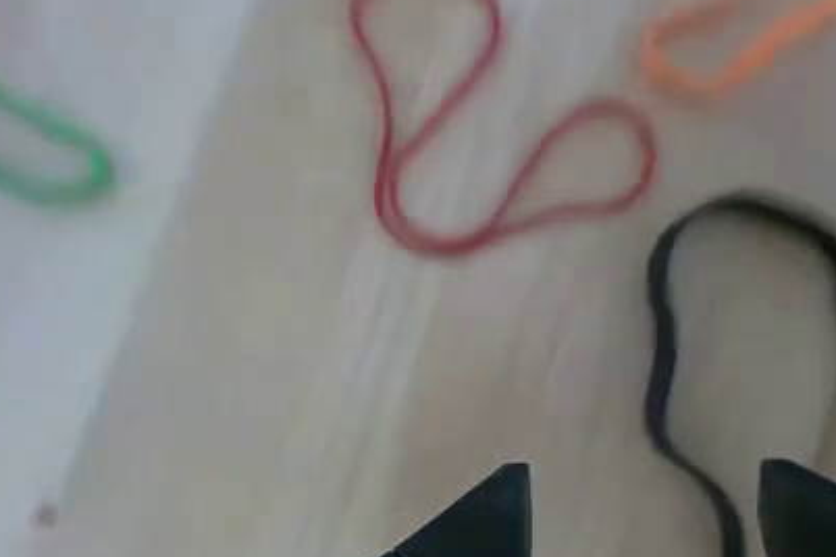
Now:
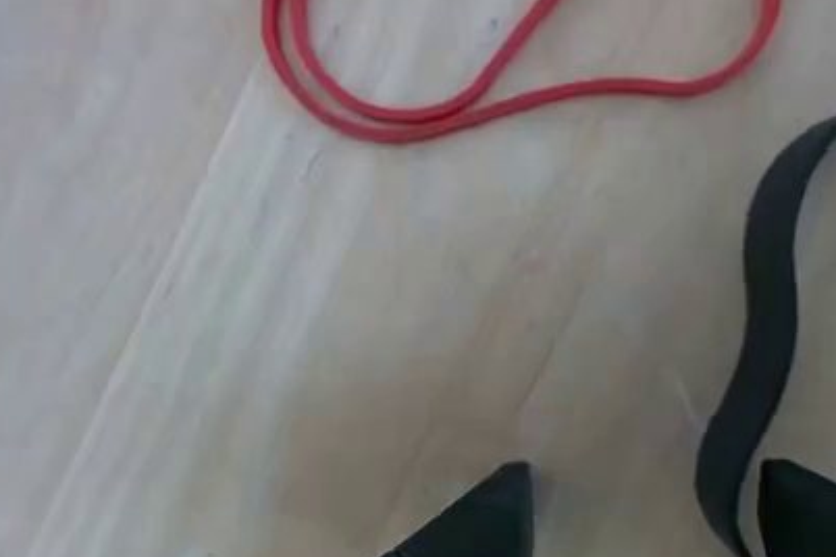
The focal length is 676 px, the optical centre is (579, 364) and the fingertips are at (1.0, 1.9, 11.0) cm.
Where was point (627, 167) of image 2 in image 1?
[581, 255]
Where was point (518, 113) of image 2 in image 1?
[517, 232]
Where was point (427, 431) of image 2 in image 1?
[484, 422]
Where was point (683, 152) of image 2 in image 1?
[611, 243]
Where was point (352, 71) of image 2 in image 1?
[424, 215]
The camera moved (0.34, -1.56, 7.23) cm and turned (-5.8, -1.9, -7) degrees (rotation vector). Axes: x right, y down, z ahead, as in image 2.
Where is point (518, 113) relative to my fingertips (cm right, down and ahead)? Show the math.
Match in image 1: (517, 232)
Lens distortion: small
Without the rotation = (517, 232) rotated by (5.8, 1.9, 7) degrees = (559, 154)
Shift in x = 559 − 518 = 41 px
Pixels from centre = 559 − 579 = -20 px
Depth = (focal length × move right − pixels from centre × move ahead) ÷ shift = (676 × 0.34 − (-20) × 7.23) ÷ 41 = (229.84 − (-144.6)) ÷ 41 = 374.44 ÷ 41 = 9.1 cm
Right of the camera = (x − centre x) × depth ÷ focal length = (518 − 579) × 9.1 ÷ 676 = -0.8 cm
Down from the camera = (y − centre y) × depth ÷ focal length = (113 − 364) × 9.1 ÷ 676 = -3.4 cm
Offset = (right, down, depth) − fingertips = (-0.8, -3.4, 9.1) − (1.0, 1.9, 11.0) = (-1.8, -5.3, -1.9) cm
If I closed now, would that point be between the fingertips? no
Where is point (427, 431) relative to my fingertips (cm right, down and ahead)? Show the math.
Match in image 1: (484, 422)
Lens distortion: small
Without the rotation = (484, 422) rotated by (5.8, 1.9, 7) degrees = (505, 343)
Shift in y = 343 − 431 = -88 px
Pixels from centre = 343 − 364 = -21 px
Depth = (focal length × move down − pixels from centre × move ahead) ÷ shift = (676 × (-1.56) − (-21) × 7.23) ÷ (-88) = (-1054.56 − (-151.83)) ÷ (-88) = -902.73 ÷ (-88) = 10.3 cm
Right of the camera = (x − centre x) × depth ÷ focal length = (427 − 579) × 10.3 ÷ 676 = -2.3 cm
Down from the camera = (y − centre y) × depth ÷ focal length = (431 − 364) × 10.3 ÷ 676 = 1.0 cm
Offset = (right, down, depth) − fingertips = (-2.3, 1.0, 10.3) − (1.0, 1.9, 11.0) = (-3.3, -0.9, -0.7) cm
If I closed now, would that point be between the fingertips? maybe
